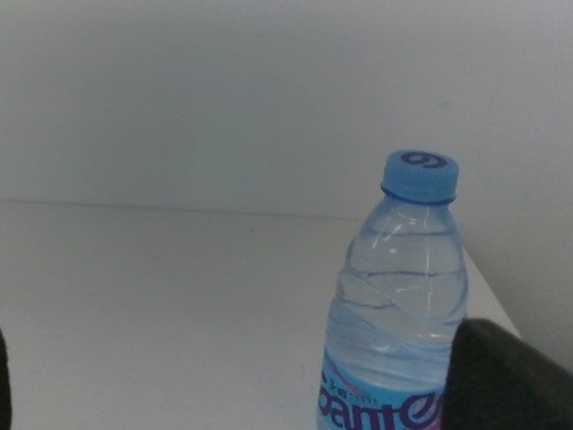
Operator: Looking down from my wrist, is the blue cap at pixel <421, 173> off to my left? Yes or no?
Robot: No
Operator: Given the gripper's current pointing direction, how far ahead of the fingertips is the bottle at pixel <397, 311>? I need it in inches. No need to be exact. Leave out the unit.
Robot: 7
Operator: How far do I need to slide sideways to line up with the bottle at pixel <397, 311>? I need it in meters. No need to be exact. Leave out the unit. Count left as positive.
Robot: -0.09
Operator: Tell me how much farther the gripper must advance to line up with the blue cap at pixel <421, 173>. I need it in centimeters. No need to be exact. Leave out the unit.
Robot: 19
